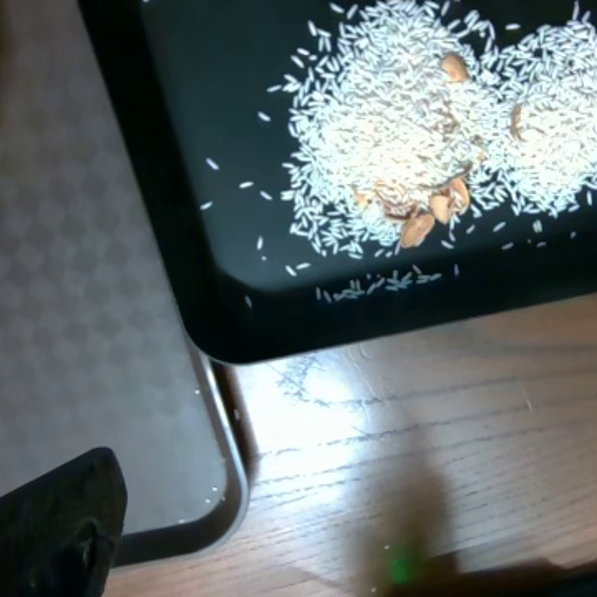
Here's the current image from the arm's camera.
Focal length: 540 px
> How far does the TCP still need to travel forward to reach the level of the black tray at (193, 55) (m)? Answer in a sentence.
Along the gripper's pointing direction, the black tray at (193, 55) lies ahead of the fingertips by 0.199 metres.
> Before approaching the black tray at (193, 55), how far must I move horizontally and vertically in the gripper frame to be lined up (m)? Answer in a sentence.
The alignment correction needed for the black tray at (193, 55) in gripper coordinates is 0.087 metres left and 0.069 metres up.
